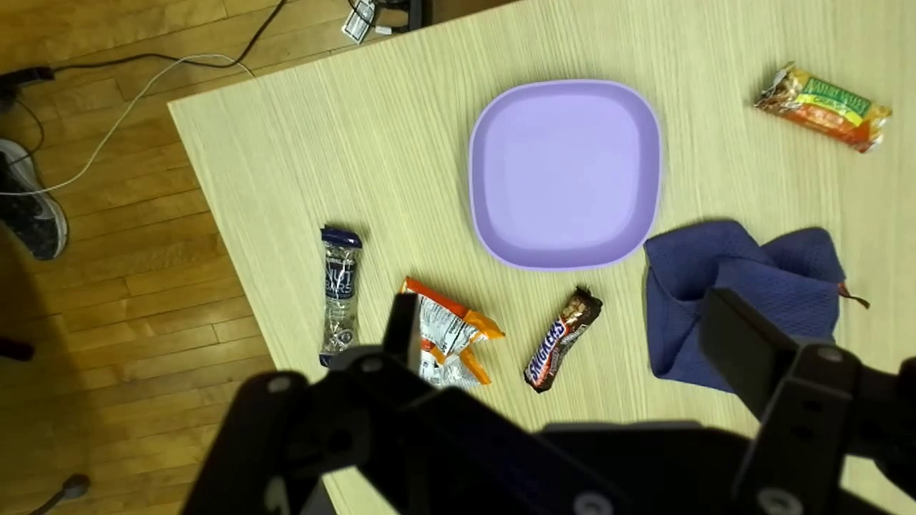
1. Edge to edge, how wide is the lilac plate at [566, 172]?
(A) 0.186 m (B) 0.567 m (C) 0.391 m (D) 0.270 m
(A)
2. What's the camera depth reading for the lilac plate at [566, 172]?
(A) 0.265 m (B) 0.375 m (C) 0.531 m (D) 0.187 m
(C)
3. For this image, determine the depth of the nut bar at [339, 293].
(A) 0.260 m (B) 1.190 m (C) 0.121 m (D) 0.556 m
(D)
